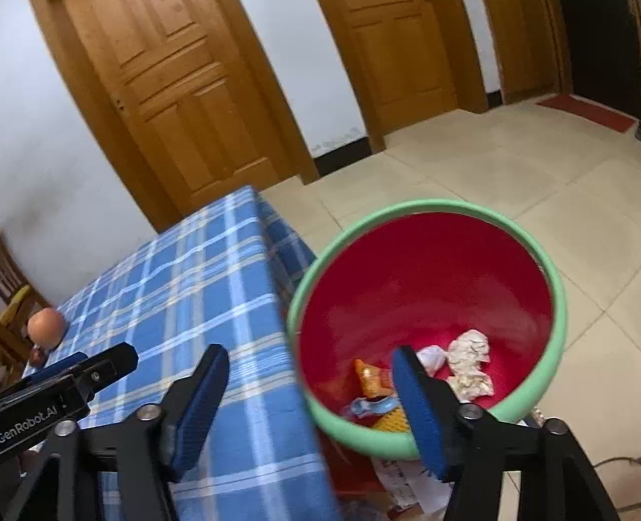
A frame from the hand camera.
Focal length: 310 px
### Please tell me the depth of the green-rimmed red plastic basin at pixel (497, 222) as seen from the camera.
25.6cm

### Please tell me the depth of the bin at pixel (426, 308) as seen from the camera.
39.0cm

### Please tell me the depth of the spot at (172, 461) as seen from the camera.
6.0cm

